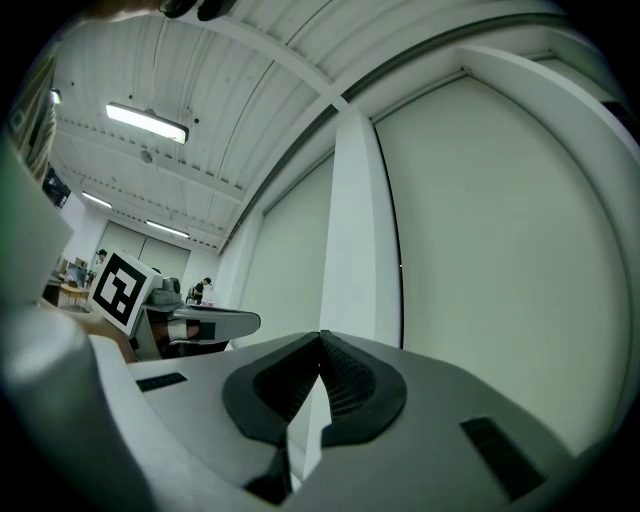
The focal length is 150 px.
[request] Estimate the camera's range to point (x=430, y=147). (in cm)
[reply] Approximately 48.7 centimeters.
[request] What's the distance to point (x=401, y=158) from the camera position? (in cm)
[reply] Approximately 59.7 centimeters.
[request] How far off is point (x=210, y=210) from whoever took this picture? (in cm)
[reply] Approximately 252.0 centimeters.
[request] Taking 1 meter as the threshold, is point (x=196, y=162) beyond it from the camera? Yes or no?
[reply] Yes.
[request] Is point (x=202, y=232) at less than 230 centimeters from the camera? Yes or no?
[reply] No.
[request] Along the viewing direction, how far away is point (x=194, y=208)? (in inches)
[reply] Approximately 97.4 inches.
